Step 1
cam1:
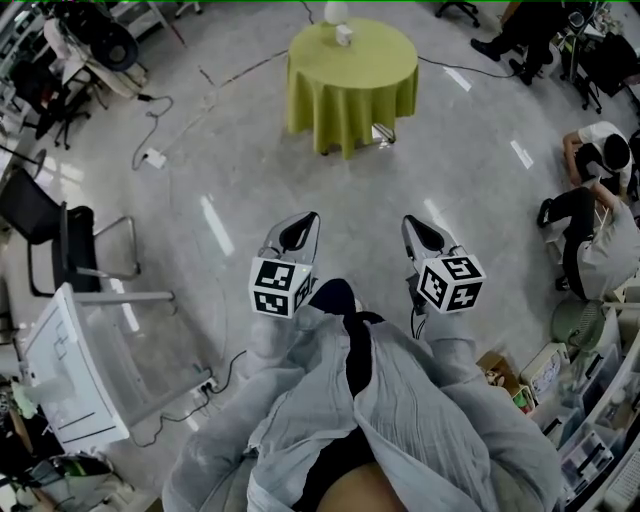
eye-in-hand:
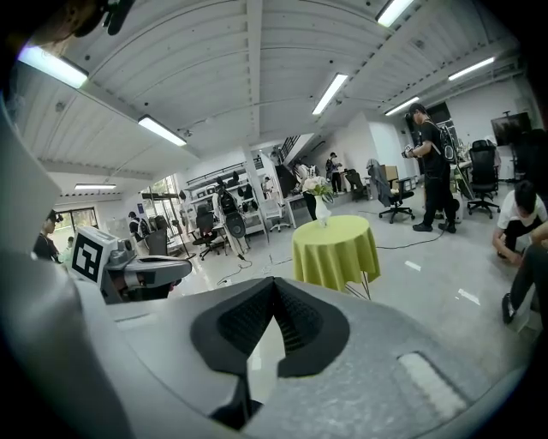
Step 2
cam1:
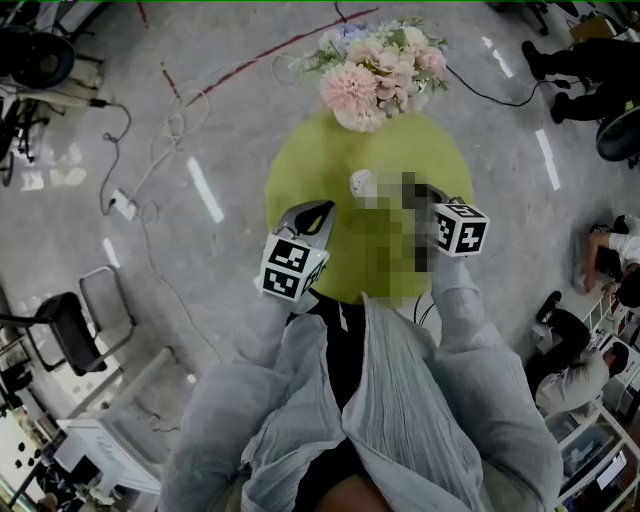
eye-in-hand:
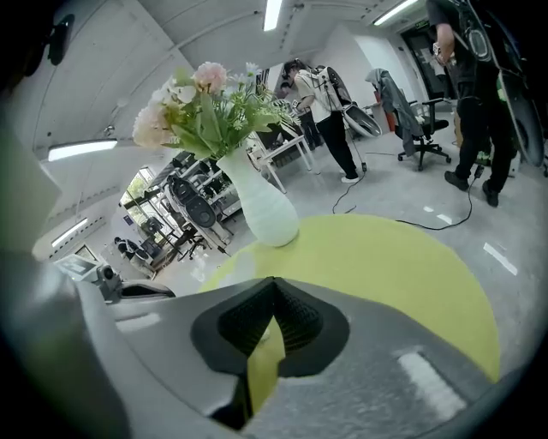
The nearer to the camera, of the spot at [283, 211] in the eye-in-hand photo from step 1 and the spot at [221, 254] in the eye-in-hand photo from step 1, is the spot at [221, 254] in the eye-in-hand photo from step 1.
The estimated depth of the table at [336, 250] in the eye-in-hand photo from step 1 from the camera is 0.59 metres.
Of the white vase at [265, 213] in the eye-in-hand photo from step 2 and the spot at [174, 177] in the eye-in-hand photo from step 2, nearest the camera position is the white vase at [265, 213] in the eye-in-hand photo from step 2.
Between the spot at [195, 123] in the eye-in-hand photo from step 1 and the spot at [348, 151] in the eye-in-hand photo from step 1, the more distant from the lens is the spot at [348, 151] in the eye-in-hand photo from step 1.
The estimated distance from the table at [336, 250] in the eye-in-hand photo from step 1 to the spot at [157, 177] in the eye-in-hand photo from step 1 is 5.40 metres.
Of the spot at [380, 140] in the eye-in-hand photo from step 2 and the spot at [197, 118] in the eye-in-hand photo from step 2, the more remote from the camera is the spot at [380, 140] in the eye-in-hand photo from step 2.
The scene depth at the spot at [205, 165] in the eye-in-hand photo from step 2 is 2.29 metres.
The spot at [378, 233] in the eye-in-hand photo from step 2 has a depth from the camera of 0.16 metres.
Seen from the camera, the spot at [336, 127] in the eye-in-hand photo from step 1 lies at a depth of 3.67 metres.
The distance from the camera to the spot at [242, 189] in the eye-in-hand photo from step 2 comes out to 0.22 metres.
